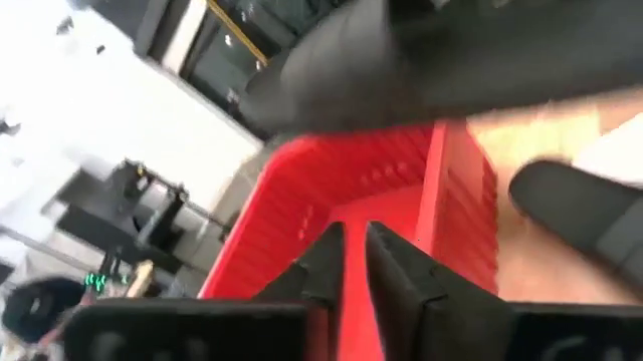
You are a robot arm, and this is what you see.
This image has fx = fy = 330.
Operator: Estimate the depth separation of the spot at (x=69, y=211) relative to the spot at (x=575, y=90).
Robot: Looks like 275.2 cm.
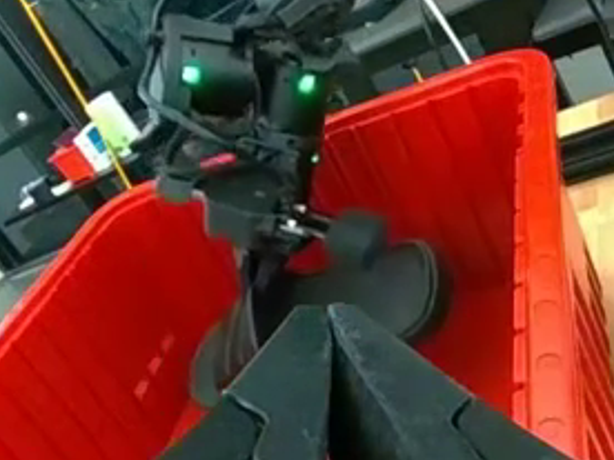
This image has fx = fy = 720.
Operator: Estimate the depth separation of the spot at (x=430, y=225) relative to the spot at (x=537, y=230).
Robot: Looks like 28.8 cm.
